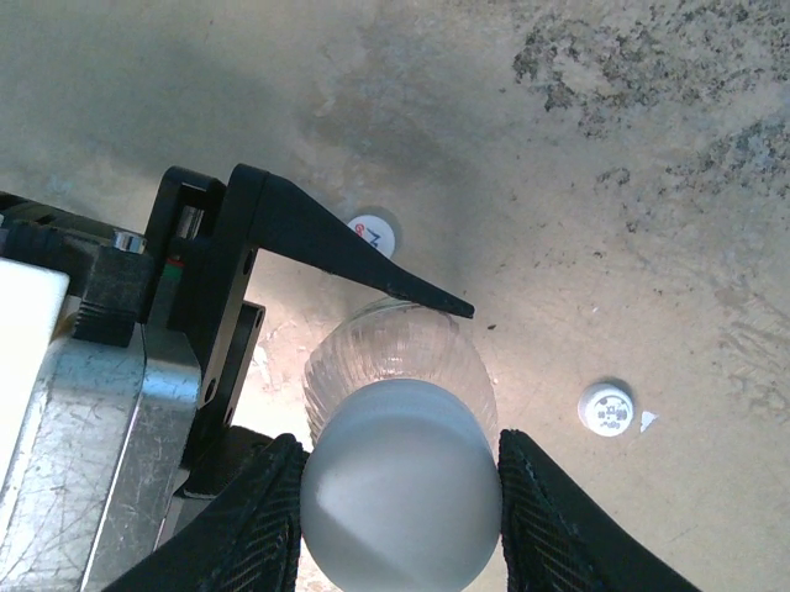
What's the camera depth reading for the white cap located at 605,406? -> 28.5 cm
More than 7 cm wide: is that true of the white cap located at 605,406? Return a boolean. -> false
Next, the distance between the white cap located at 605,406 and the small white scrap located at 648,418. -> 3.7 cm
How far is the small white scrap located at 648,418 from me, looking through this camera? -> 29.8 cm
